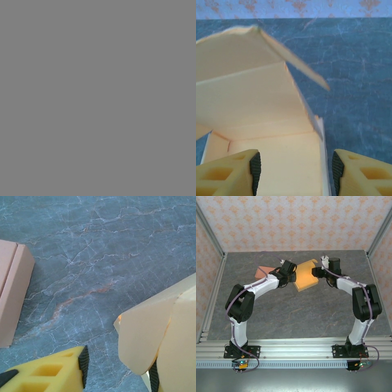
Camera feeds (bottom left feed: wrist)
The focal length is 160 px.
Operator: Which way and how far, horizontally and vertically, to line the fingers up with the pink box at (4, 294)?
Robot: The horizontal and vertical correction to target the pink box at (4, 294) is 4.1 in to the left and 0.4 in up.
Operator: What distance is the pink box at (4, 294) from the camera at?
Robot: From the lens, the pink box at (4, 294) is about 5.7 in away.
